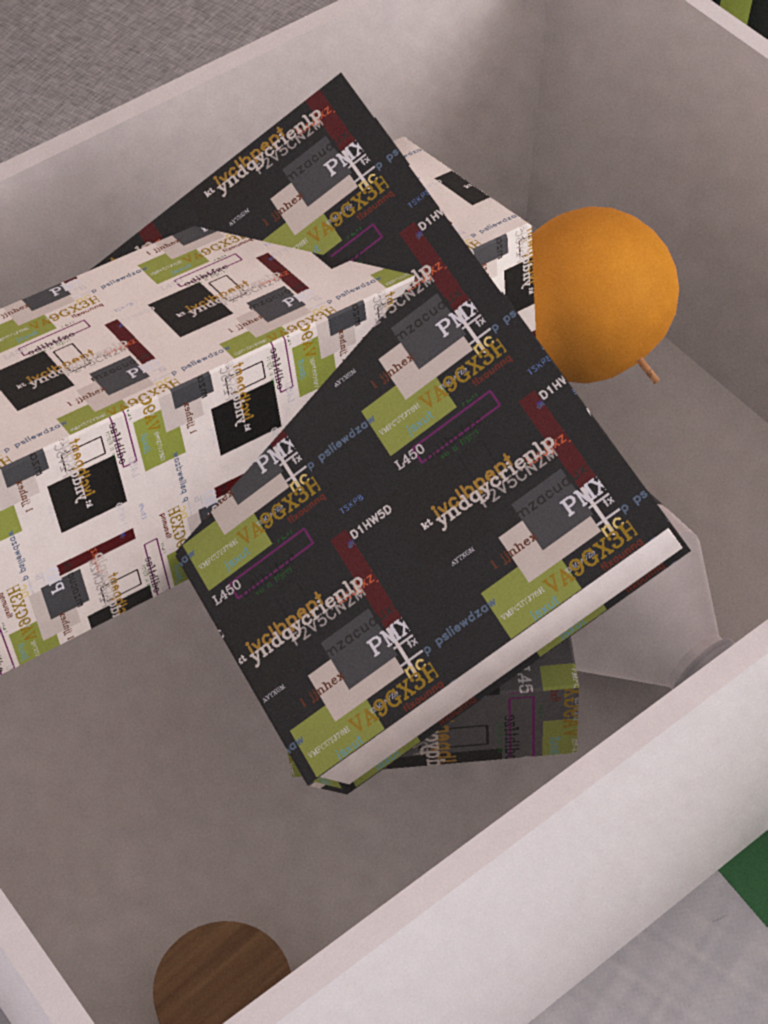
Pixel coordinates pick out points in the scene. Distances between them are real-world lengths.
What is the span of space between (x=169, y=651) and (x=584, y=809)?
9.87 inches

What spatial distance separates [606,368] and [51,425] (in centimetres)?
20.1

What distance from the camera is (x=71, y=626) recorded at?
1.669 feet

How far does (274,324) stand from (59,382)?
65 mm

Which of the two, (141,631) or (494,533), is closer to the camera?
(494,533)

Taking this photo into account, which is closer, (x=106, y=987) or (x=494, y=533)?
(x=494, y=533)

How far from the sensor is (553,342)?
1.871 feet

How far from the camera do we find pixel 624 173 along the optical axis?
0.718 metres

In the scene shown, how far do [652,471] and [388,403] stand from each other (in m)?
0.236

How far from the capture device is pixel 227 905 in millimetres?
594

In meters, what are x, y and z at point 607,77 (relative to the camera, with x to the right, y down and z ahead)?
(0.092, -0.179, 0.693)

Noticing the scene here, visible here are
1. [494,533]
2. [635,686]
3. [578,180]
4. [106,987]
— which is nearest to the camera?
[494,533]

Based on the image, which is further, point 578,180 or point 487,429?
point 578,180

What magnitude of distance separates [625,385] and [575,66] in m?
0.138

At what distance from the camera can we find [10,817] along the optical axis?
24.16 inches

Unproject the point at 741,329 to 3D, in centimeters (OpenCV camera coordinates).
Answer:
(15.0, -7.7, 70.7)

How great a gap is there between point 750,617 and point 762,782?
4.66 inches

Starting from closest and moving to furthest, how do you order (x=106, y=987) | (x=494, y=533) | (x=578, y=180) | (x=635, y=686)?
1. (x=494, y=533)
2. (x=106, y=987)
3. (x=635, y=686)
4. (x=578, y=180)

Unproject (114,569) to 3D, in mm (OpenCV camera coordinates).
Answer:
(-81, 17, 506)

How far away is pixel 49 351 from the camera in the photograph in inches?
19.67

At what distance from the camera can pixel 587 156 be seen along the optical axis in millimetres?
733

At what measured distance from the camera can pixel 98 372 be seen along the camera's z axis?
19.28 inches

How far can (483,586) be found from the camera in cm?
47.9
